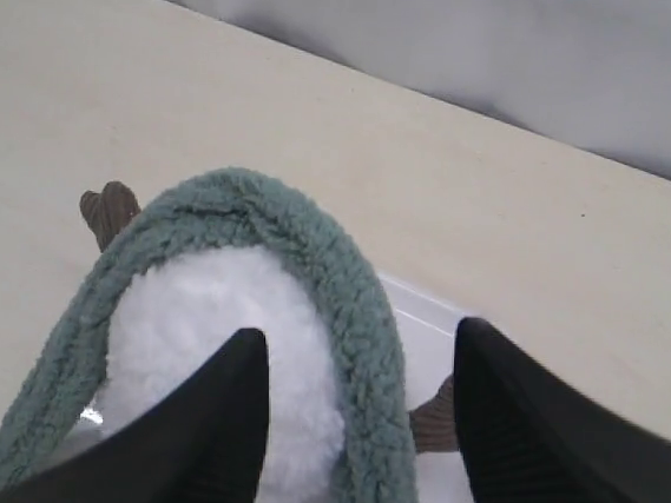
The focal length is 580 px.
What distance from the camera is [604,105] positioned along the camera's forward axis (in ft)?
1.439

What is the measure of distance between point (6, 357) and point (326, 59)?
34.3 centimetres

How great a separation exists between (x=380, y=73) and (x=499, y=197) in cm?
15.3

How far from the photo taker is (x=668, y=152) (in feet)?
1.476

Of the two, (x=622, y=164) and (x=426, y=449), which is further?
(x=622, y=164)

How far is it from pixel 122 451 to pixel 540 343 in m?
0.371

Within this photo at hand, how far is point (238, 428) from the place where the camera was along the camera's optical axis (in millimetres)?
94

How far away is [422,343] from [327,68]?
26.2 centimetres

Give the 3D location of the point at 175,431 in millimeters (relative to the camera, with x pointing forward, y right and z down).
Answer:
(77, -21, 23)

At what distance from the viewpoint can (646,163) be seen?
1.531 feet

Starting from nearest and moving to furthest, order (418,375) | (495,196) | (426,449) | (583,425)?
(583,425)
(426,449)
(418,375)
(495,196)

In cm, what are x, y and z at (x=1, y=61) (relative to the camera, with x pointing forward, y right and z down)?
(49.2, -28.2, -16.1)

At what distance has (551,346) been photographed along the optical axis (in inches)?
15.75

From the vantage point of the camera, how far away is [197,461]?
0.231 ft

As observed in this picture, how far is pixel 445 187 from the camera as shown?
46.0 centimetres

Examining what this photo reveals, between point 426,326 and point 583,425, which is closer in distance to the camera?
point 583,425

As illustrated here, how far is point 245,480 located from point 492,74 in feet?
1.395

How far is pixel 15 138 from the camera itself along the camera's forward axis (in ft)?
1.490

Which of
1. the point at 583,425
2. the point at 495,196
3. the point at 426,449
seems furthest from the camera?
the point at 495,196

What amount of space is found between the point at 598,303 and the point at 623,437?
1.240ft

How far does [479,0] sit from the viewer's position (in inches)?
16.15

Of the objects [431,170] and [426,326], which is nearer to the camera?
[426,326]

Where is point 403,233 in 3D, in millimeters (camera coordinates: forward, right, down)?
(436, 51, -13)
